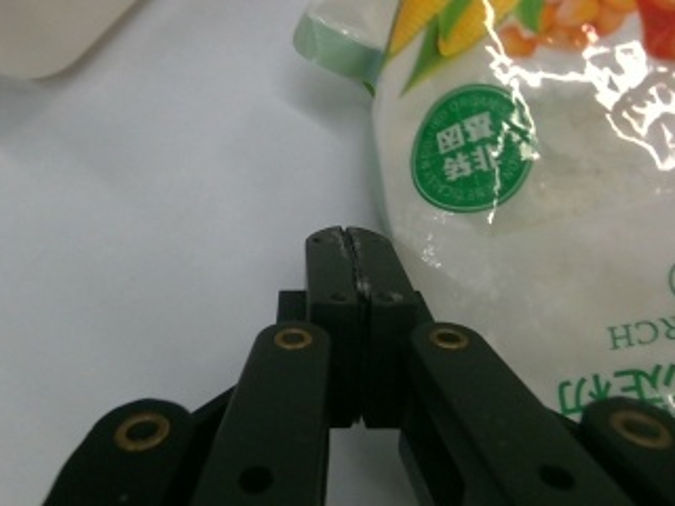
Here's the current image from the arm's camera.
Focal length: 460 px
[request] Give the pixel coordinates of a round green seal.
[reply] (471, 148)
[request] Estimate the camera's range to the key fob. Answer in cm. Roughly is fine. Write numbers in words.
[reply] Not visible
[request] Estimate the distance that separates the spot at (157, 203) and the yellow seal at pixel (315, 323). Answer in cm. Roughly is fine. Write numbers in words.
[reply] Yellow seal not visible
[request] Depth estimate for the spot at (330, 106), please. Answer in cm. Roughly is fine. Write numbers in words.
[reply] Fifteen centimetres
